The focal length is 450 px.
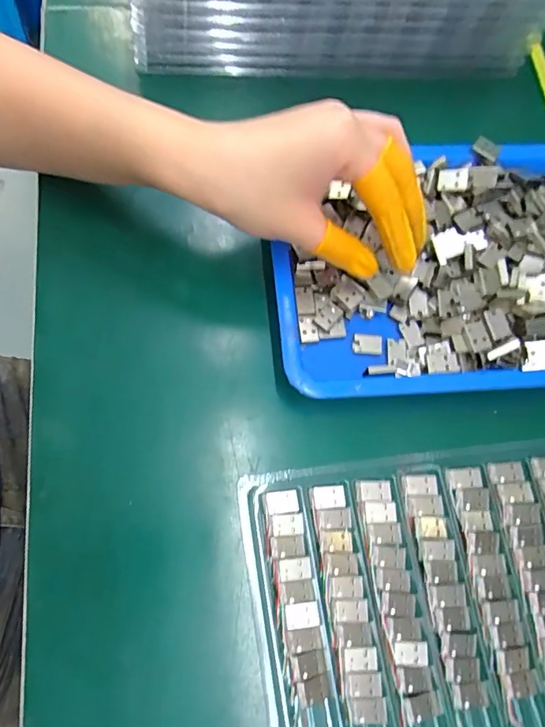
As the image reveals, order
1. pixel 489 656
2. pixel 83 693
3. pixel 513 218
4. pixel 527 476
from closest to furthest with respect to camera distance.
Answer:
pixel 83 693
pixel 489 656
pixel 527 476
pixel 513 218

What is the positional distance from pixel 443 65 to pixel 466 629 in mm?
402

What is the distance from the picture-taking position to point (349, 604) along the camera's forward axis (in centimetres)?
23.8

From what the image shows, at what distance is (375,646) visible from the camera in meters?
0.23

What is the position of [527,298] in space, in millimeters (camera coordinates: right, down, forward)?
(155, -36, 305)

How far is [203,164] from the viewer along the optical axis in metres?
0.24

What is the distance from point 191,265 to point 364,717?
0.30 meters

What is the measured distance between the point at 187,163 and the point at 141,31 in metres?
0.17

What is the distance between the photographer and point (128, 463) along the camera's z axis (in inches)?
10.13

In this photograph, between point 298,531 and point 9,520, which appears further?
point 9,520

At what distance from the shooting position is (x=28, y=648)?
0.682 feet

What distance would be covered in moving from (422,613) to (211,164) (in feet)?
0.87

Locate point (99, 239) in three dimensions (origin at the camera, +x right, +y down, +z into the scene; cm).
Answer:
(-12.3, -8.5, 32.3)

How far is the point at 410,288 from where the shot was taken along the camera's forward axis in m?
0.31

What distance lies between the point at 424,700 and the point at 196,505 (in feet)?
0.53

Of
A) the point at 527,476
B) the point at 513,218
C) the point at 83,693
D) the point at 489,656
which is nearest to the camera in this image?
the point at 83,693

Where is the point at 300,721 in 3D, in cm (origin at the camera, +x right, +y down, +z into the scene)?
(1.5, 18.8, 21.6)

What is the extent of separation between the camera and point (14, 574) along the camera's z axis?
1.133 ft

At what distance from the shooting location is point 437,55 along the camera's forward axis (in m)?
0.39

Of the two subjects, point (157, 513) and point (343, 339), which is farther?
point (343, 339)

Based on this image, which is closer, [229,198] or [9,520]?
[229,198]

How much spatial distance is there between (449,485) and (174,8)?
0.36 metres

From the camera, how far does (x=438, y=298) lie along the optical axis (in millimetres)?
309
